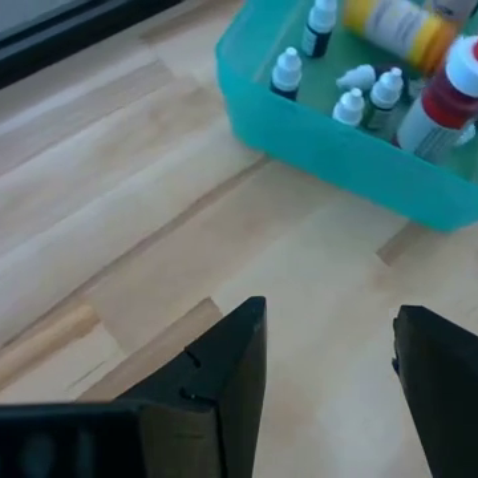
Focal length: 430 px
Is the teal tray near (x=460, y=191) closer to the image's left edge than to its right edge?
no
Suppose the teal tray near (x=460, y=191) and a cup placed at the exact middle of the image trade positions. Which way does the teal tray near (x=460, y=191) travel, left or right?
left
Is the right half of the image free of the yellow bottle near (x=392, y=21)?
no
